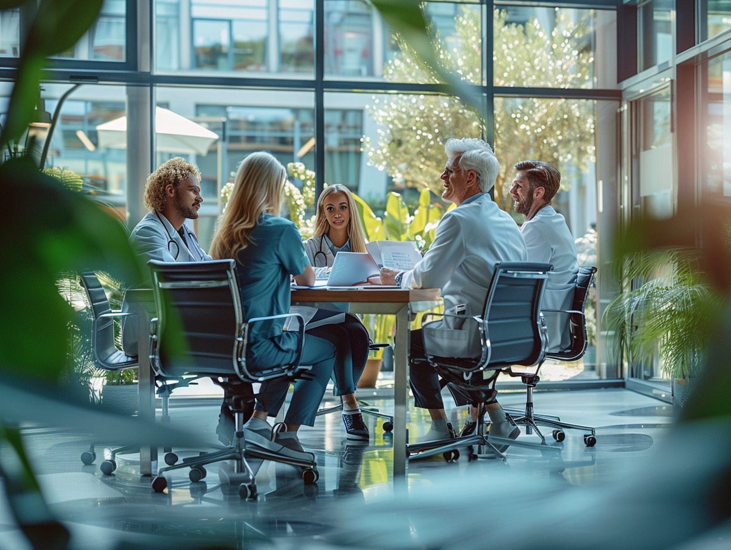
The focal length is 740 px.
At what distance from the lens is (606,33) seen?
215 inches

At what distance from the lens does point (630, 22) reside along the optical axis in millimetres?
1333

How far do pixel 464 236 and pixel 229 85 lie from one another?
2.75m

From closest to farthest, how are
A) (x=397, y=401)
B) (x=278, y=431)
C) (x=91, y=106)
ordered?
(x=91, y=106), (x=397, y=401), (x=278, y=431)

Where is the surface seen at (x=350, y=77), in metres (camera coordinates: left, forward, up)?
(0.11, 5.35, 1.44)

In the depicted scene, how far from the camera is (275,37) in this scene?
18.4 ft

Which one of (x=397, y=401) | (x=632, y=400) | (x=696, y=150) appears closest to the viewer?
(x=696, y=150)

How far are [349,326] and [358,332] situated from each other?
0.19ft

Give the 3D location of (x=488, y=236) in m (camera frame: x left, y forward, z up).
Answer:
(-0.54, 3.26, 0.17)

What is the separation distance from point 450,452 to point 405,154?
293 cm

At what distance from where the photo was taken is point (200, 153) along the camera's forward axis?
5277 millimetres

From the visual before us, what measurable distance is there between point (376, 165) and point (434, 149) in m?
0.46

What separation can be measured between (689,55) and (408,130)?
6.89 feet

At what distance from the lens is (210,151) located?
5352mm

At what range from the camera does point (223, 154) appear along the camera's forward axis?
5363 millimetres

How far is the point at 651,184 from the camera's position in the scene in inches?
200

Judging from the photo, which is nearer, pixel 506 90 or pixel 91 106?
pixel 91 106

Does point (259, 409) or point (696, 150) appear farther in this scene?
point (259, 409)

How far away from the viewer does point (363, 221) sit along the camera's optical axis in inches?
213

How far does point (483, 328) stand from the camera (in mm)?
3045

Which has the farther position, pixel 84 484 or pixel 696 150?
pixel 84 484

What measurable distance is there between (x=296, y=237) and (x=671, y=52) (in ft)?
10.3

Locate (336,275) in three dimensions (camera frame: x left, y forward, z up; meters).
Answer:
(0.13, 3.15, 0.00)
